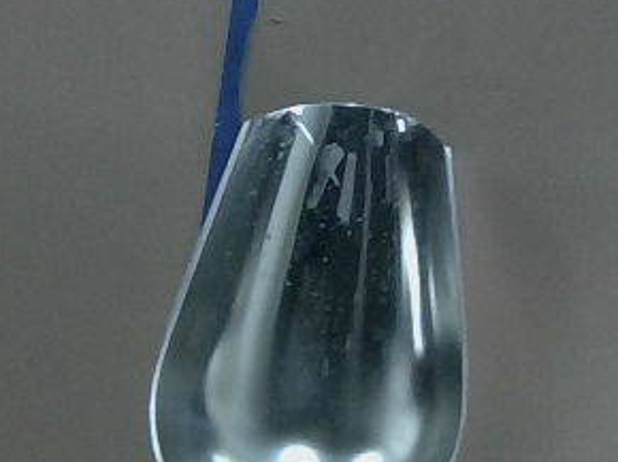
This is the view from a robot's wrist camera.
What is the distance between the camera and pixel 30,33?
The range from the camera to pixel 30,33 is 37.2 centimetres.

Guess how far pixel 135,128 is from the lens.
The camera is separated from pixel 135,128 by 36.5 centimetres.

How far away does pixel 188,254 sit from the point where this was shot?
Pixel 188,254 lies at roughly 36.3 centimetres from the camera.

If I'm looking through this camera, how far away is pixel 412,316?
Measured from the camera, pixel 412,316 is 32.9 centimetres away.

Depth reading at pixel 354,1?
The distance between the camera and pixel 354,1 comes out to 34.8 centimetres.

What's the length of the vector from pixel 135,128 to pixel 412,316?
The direct distance between pixel 135,128 and pixel 412,316 works out to 12.2 centimetres.

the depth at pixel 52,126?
Pixel 52,126 is at a depth of 37.2 centimetres.

